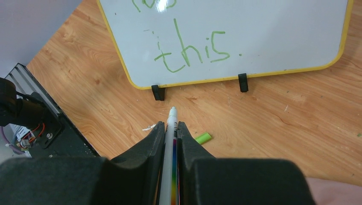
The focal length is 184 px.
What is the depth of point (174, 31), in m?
0.29
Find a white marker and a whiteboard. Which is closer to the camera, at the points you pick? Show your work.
White marker: pixel (172, 114), depth: about 16.1 cm
Whiteboard: pixel (264, 30), depth: about 26.0 cm
Compare the depths: 16.1 < 26.0
Closer to the camera: white marker
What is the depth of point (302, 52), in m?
0.26
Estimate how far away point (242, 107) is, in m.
0.31
